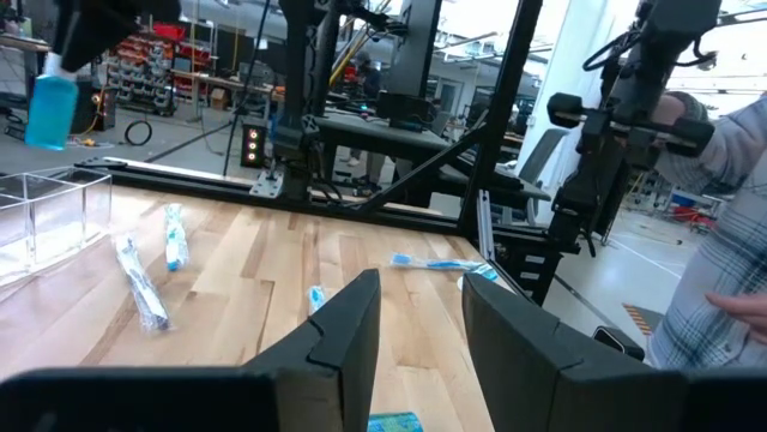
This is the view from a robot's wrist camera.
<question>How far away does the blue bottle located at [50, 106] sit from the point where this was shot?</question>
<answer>Approx. 36.0 centimeters</answer>
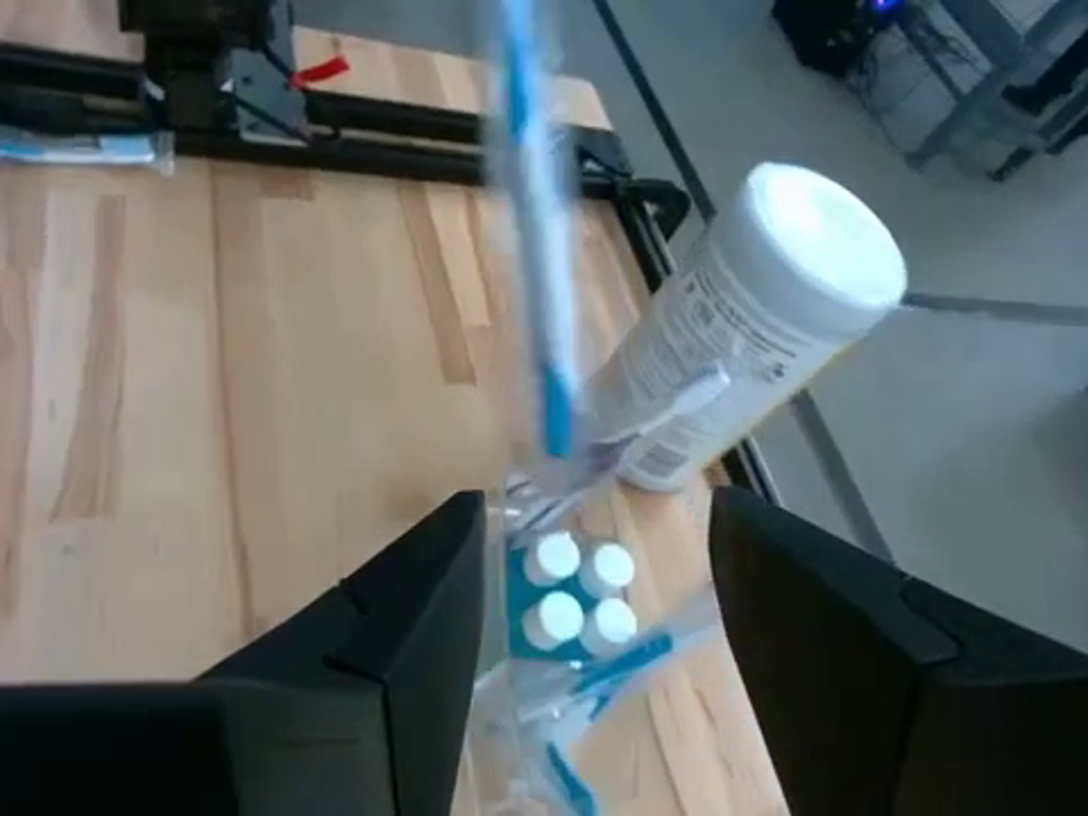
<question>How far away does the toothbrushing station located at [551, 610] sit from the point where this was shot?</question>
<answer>Approx. 34.3 centimeters</answer>
